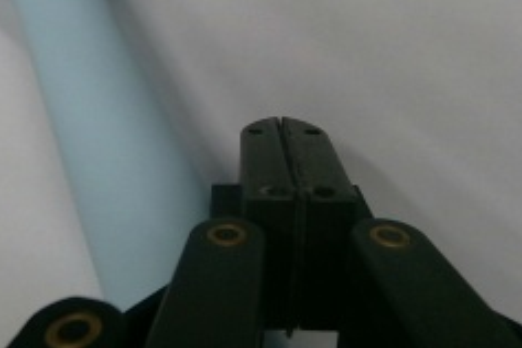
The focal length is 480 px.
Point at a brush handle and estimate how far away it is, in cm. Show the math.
Position in the image: (139, 188)
Edge pixels: (58, 139), (158, 107)
Size in pixels = sqrt((158 - 58)^2 + (139 - 107)^2) = 105 px
Actual size: about 2.0 cm
Distance = focal length * actual size / size in pixels = 480 * 2.0 / 105 = 9.1 cm
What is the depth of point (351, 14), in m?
0.131
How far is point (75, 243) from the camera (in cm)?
11.1
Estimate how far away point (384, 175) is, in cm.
11.8
